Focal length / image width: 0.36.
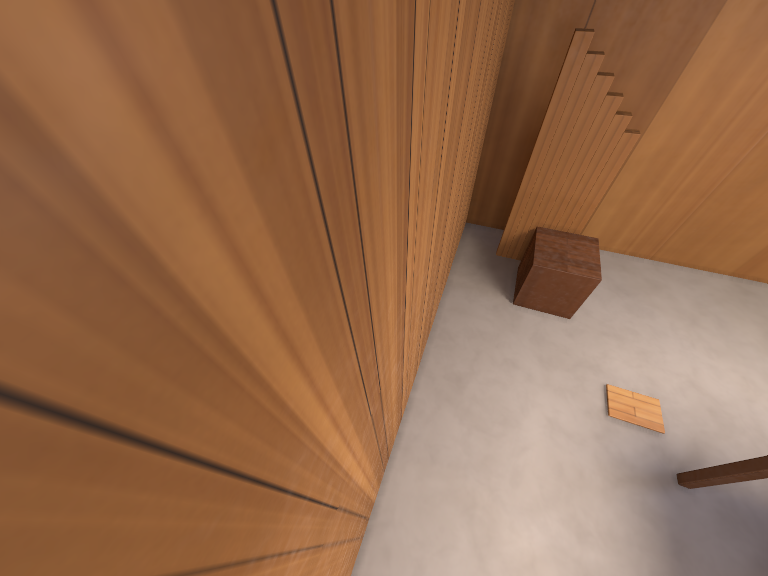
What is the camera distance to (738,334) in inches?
101.47

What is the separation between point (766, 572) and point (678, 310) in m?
1.83

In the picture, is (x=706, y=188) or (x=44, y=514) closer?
(x=44, y=514)

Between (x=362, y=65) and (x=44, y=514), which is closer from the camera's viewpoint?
(x=44, y=514)

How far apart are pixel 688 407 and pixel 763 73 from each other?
2287mm

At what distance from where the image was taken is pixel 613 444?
2093mm

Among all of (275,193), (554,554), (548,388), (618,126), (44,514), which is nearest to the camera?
(44,514)

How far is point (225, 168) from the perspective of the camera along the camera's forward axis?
219 mm

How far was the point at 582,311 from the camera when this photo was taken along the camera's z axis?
277.7 cm

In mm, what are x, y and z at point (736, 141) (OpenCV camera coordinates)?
(2602, -1082, 2230)

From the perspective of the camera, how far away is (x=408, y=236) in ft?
2.79

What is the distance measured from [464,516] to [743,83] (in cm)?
336.1

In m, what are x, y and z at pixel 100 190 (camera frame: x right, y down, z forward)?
(-0.143, -0.049, 0.152)

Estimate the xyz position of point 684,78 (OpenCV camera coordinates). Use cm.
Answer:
(207.5, -144.7, 208.6)

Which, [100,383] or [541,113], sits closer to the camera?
[100,383]

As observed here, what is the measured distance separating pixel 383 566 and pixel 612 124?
307.7 cm

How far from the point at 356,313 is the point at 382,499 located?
1.89 m

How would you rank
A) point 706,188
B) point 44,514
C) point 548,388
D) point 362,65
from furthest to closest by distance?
point 706,188 > point 548,388 > point 362,65 > point 44,514

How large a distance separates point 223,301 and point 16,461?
135 mm

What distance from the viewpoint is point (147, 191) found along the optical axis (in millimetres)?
173

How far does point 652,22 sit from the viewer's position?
1952 millimetres

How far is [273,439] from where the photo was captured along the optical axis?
39.9 cm

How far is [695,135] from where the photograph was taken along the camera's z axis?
228.7 centimetres
